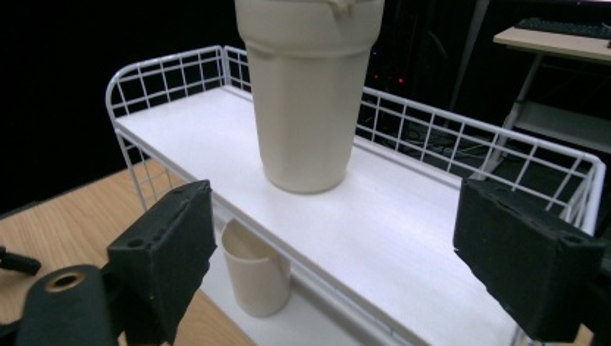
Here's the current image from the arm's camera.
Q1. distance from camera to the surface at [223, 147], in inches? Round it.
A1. Around 12 in.

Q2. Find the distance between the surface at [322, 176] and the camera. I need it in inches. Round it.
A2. That's 9 in.

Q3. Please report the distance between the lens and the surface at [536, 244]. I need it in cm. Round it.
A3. The depth is 6 cm.

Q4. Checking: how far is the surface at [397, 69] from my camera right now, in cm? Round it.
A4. 208 cm, roughly.

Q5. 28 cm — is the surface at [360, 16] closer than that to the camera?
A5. yes

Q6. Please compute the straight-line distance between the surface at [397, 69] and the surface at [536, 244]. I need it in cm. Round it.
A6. Around 220 cm.

